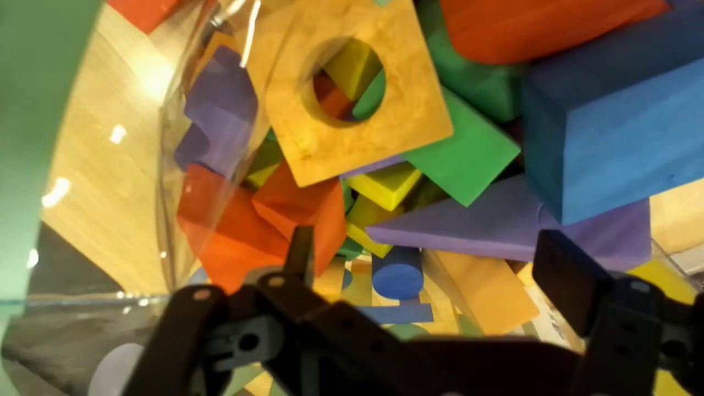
range to the green block seen at [468, 150] (mm) ... 185
the blue block seen at [627, 142] distance to camera (mm) ... 170
viewer distance to the point at [664, 167] (mm) ... 185
